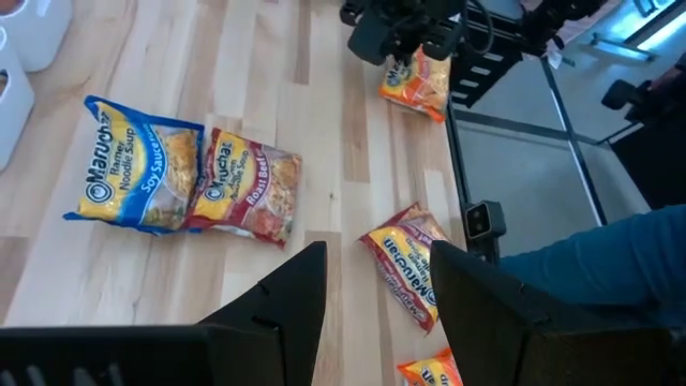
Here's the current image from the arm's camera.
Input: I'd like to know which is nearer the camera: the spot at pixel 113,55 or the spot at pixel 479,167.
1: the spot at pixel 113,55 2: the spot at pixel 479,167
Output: 1
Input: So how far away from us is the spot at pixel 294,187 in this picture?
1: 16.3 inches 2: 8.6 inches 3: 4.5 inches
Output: 1
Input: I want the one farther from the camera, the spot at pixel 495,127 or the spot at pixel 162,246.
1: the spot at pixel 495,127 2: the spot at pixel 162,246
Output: 1
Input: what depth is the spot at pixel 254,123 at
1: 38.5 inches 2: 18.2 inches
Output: 2
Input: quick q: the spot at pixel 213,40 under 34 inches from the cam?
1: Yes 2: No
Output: 1
